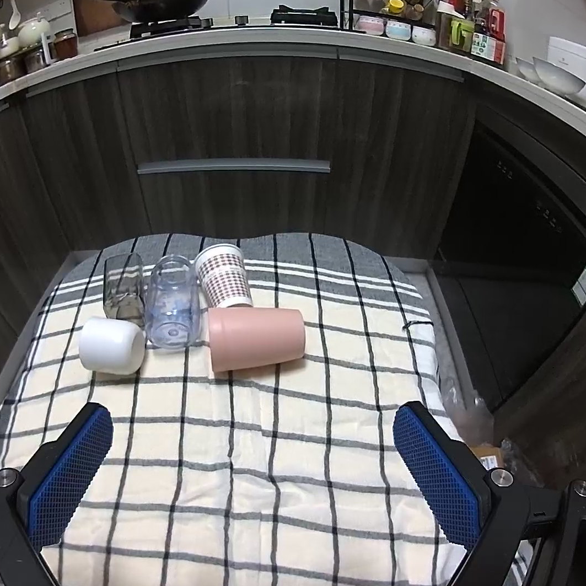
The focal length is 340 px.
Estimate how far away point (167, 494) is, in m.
0.297
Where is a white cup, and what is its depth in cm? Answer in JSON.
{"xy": [111, 345], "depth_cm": 35.8}
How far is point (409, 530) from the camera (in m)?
0.256
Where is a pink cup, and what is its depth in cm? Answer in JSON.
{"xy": [261, 335], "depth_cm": 36.3}
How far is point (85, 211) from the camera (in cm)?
107.4
